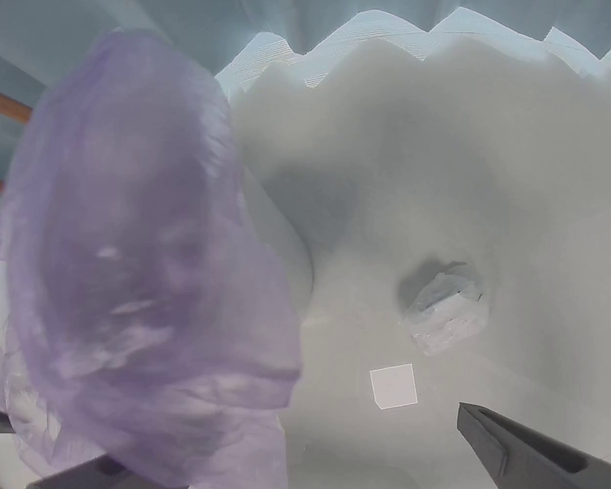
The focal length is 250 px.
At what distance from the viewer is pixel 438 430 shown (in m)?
0.24

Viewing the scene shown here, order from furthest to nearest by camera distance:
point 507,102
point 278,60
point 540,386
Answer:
1. point 278,60
2. point 507,102
3. point 540,386

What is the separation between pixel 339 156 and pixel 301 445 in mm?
411

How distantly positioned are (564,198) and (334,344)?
1.330ft

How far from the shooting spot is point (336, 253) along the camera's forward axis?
32.9 cm

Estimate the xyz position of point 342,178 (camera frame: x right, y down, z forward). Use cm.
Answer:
(5.1, -9.3, 35.2)

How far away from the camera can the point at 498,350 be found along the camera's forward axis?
246 millimetres

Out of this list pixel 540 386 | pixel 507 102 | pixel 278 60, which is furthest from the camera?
pixel 278 60

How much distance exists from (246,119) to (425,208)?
0.33 m

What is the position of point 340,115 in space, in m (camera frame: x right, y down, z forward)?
(0.049, -0.200, 0.379)

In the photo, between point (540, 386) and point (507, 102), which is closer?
point (540, 386)

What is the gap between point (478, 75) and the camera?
34.2cm

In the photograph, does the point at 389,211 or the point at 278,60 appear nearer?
the point at 389,211

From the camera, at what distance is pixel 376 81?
14.99 inches

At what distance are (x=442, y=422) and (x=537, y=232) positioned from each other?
292 millimetres

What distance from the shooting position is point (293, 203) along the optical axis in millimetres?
362

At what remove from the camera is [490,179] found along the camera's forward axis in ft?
0.98

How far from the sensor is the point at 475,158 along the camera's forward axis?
31.1cm

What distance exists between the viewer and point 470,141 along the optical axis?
31.9 cm

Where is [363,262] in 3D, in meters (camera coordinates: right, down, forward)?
(0.073, 0.022, 0.317)

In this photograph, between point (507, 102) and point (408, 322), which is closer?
point (408, 322)

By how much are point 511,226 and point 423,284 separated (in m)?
0.15

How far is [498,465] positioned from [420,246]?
0.28 metres
